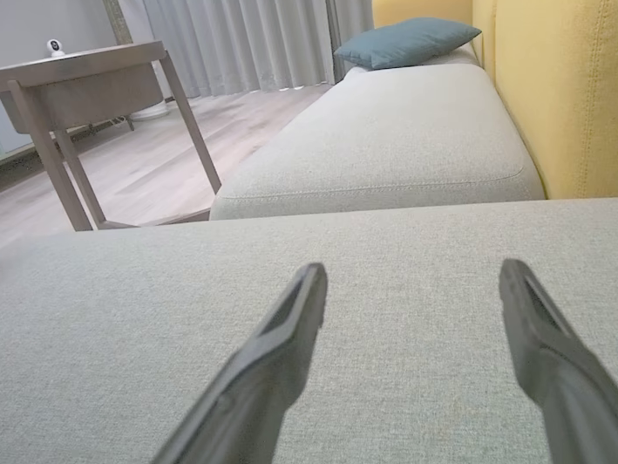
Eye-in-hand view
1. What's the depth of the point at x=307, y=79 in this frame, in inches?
155.0 in.
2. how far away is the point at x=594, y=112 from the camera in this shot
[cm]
48.6 cm.
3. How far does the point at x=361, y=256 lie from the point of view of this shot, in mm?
396 mm.
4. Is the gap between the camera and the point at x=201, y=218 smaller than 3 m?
Yes.
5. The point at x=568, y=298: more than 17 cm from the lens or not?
Yes.
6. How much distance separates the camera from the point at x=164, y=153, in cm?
259.2 cm.
